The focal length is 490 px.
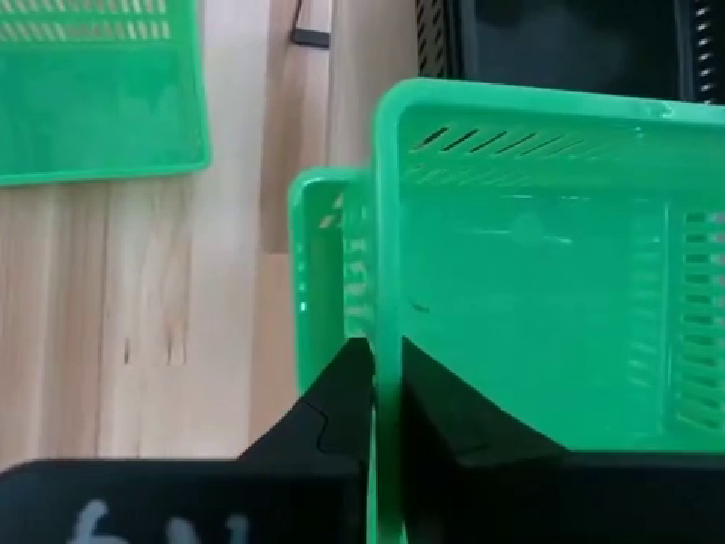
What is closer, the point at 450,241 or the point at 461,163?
the point at 461,163

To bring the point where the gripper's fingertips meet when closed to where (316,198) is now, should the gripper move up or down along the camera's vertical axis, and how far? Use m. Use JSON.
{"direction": "up", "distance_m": 0.041}

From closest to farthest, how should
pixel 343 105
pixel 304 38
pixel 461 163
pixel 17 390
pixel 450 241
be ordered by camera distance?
pixel 461 163, pixel 450 241, pixel 343 105, pixel 17 390, pixel 304 38

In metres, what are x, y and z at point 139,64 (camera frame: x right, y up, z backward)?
(-0.150, 0.140, -0.318)

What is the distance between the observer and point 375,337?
0.293 feet

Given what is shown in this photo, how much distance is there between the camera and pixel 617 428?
193 mm

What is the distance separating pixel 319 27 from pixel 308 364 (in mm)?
296

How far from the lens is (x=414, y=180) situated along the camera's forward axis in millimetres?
161

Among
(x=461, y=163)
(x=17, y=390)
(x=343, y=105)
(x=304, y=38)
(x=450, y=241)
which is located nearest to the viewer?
(x=461, y=163)

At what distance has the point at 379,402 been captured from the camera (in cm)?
8.5

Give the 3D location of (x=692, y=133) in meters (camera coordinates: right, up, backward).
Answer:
(0.076, 0.032, -0.118)

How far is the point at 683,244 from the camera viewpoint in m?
0.191

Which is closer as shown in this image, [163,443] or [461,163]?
[461,163]

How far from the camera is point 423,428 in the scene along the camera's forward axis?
7.1 centimetres

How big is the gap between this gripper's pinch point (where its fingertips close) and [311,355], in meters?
0.044

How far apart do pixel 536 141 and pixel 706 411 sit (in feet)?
0.455

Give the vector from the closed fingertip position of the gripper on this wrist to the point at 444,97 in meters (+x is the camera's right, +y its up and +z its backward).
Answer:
(0.013, 0.052, 0.016)

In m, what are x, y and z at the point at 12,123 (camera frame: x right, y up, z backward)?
(-0.223, 0.095, -0.293)

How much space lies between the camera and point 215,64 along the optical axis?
1.098ft

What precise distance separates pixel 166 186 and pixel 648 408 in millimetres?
293

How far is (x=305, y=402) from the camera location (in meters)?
0.073

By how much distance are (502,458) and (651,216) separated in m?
0.166

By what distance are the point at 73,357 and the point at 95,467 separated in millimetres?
314

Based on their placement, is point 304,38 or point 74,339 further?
point 304,38

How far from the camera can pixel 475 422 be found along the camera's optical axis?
68 millimetres

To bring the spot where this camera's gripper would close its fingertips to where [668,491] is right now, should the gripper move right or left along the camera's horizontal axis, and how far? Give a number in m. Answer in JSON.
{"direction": "right", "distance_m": 0.020}

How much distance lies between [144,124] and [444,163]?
9.94 inches
